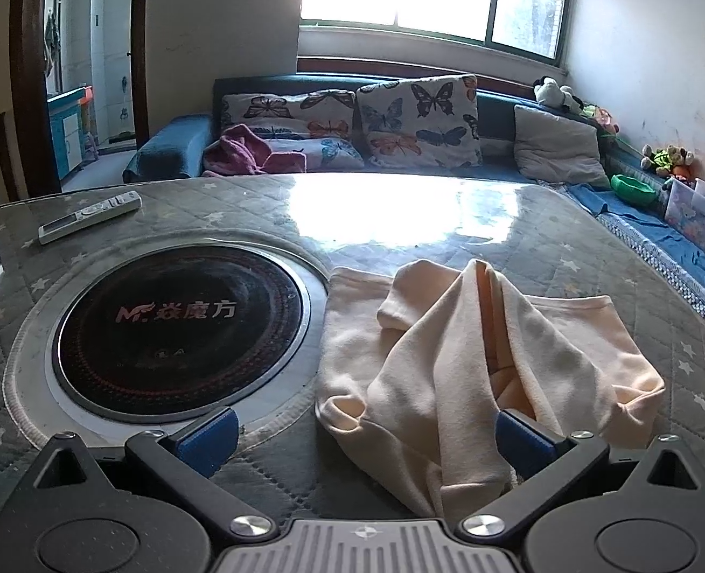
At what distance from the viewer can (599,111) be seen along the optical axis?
208.9 cm

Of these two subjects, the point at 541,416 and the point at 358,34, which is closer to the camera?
the point at 541,416

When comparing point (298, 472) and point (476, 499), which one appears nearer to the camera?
point (476, 499)

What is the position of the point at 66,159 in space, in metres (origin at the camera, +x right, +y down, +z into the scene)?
(-2.273, -1.048, 2.456)

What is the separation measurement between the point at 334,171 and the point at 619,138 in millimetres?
1814

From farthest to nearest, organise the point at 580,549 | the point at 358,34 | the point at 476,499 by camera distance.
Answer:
the point at 358,34 > the point at 476,499 > the point at 580,549

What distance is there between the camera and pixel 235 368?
0.917 ft

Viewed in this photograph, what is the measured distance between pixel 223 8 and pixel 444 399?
6.758 feet

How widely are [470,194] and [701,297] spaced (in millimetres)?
1192

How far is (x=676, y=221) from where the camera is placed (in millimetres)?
1503

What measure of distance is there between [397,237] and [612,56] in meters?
2.816

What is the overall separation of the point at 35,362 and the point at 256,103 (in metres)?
1.655

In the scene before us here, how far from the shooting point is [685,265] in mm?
1204

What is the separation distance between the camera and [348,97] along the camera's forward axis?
172.2cm

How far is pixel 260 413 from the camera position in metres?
0.246

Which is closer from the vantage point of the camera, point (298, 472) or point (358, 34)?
point (298, 472)

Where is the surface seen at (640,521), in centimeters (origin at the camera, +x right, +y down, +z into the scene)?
(5.1, 4.1, 4.8)

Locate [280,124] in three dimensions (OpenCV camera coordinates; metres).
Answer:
(-0.321, -0.721, 1.655)

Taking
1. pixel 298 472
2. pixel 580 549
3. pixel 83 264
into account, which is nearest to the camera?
pixel 580 549

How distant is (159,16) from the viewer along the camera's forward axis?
57.37 inches

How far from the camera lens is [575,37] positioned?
90.75 inches

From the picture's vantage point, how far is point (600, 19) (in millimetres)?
1991

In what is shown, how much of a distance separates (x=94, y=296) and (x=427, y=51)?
267.5 centimetres
